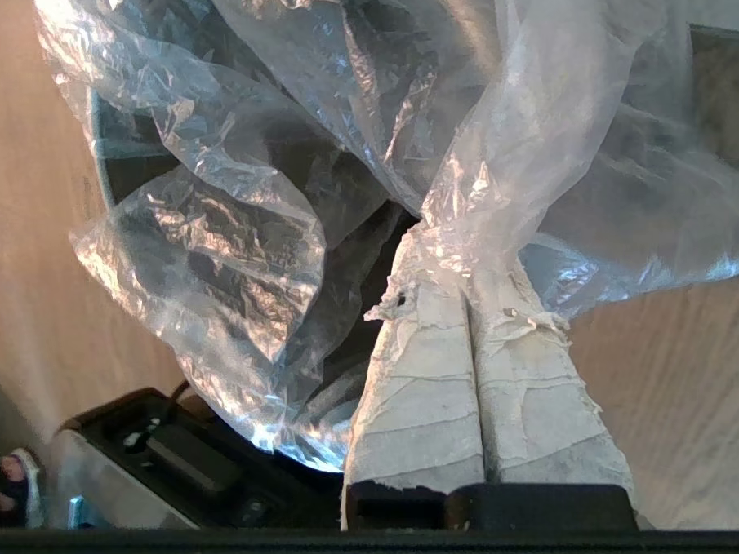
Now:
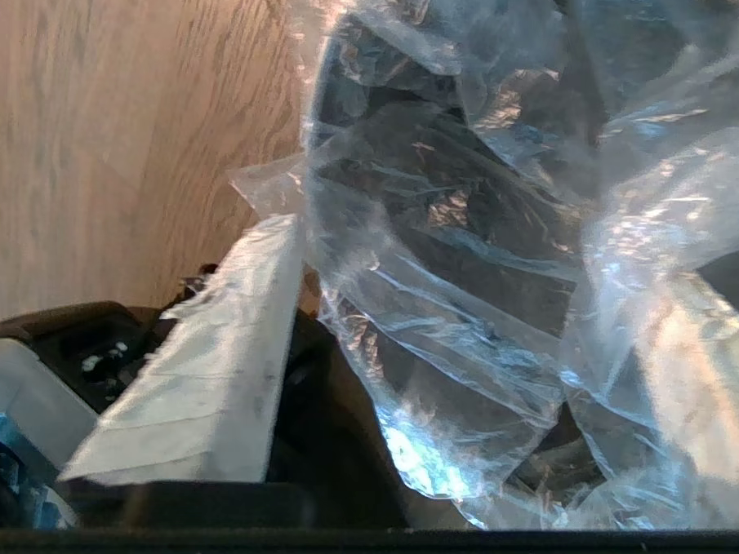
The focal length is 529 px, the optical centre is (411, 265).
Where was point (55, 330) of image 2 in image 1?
[97, 416]
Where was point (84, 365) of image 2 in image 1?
[126, 442]
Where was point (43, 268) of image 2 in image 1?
[131, 382]
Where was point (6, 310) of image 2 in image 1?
hidden
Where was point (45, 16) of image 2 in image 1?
[88, 180]
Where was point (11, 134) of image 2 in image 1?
[86, 278]
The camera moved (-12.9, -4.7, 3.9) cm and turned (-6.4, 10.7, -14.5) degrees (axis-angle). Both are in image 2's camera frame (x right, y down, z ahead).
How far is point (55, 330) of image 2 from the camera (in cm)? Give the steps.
Same point in image 1: (97, 416)
Lens distortion: small
With the camera's turn undone = (97, 416) rotated by (6.4, -10.7, 14.5) degrees = (-72, 265)
Parallax in x = -72 - 55 = -127 px
Pixels from centre = -72 - 411 = -483 px
Depth = (focal length * move right - pixels from centre * move ahead) / parallax = (529 * (-12.9) - (-483) * 3.9) / (-127) = (-6824.1 - (-1883.7)) / (-127) = -4940.4 / (-127) = 38.9 cm
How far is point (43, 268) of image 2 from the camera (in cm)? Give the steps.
Same point in image 1: (131, 382)
Lens distortion: small
With the camera's turn undone = (131, 382) rotated by (6.4, -10.7, 14.5) degrees = (-22, 238)
Parallax in x = -22 - 43 = -65 px
Pixels from centre = -22 - 411 = -433 px
Depth = (focal length * move right - pixels from centre * move ahead) / parallax = (529 * (-12.9) - (-433) * 3.9) / (-65) = (-6824.1 - (-1688.7)) / (-65) = -5135.4 / (-65) = 79.0 cm
